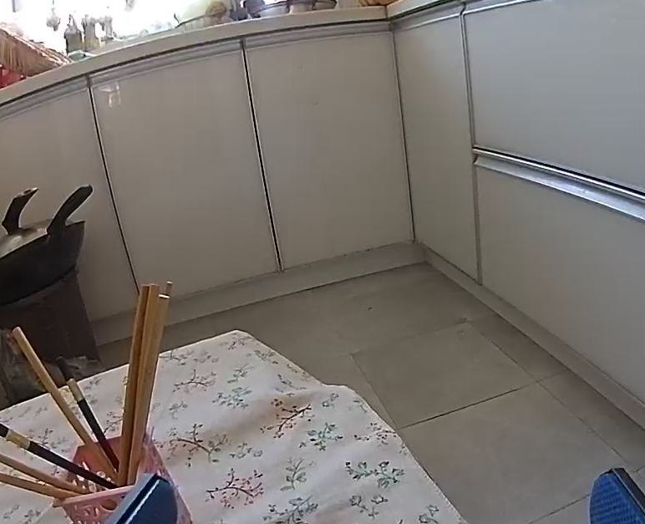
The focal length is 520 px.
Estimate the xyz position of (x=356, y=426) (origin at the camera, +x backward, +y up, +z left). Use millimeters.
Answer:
(-500, -165, -33)

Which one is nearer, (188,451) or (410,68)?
(188,451)

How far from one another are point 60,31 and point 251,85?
939mm

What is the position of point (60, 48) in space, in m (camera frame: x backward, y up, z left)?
(-1.576, 0.794, 0.953)

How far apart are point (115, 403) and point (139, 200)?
812mm

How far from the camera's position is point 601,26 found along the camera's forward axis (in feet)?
1.96

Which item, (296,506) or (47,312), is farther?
(47,312)

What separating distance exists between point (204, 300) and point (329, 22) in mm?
837

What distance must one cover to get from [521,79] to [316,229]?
76.1 centimetres

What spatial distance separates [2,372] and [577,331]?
3.804 ft

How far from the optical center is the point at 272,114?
1.32m

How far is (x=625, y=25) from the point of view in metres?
0.55

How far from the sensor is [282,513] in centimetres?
39.5

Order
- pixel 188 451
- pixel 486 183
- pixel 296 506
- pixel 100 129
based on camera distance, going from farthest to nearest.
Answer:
1. pixel 100 129
2. pixel 486 183
3. pixel 188 451
4. pixel 296 506

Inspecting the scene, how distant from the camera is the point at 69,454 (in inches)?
20.14

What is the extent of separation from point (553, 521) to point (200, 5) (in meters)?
1.70

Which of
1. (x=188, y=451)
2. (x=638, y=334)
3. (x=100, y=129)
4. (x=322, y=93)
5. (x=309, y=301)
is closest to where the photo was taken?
(x=188, y=451)

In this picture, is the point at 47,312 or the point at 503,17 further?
the point at 47,312

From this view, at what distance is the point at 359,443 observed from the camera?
1.543 feet

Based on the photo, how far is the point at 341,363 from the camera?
1124 mm

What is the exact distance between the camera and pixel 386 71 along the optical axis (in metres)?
1.35

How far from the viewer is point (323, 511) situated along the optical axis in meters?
0.39

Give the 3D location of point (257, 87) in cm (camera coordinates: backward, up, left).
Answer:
(-128.9, 45.7, 17.5)
